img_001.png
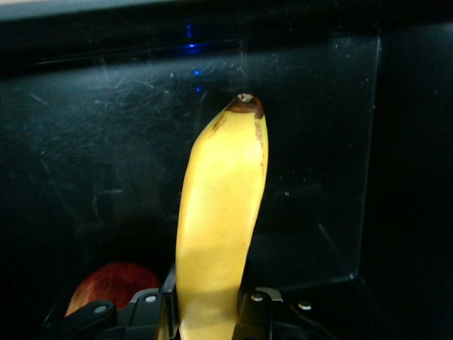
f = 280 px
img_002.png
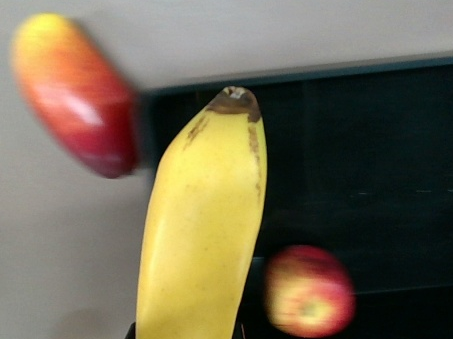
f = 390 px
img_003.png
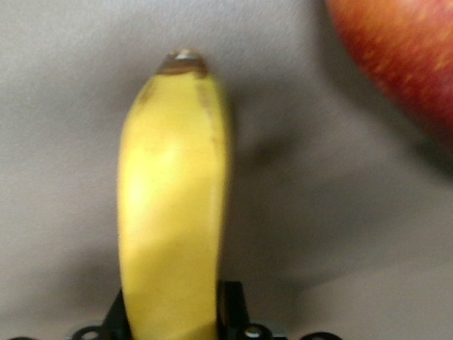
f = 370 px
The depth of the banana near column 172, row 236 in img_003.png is 11.3 cm.
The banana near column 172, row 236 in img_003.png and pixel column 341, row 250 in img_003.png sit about 8.0 cm from each other.
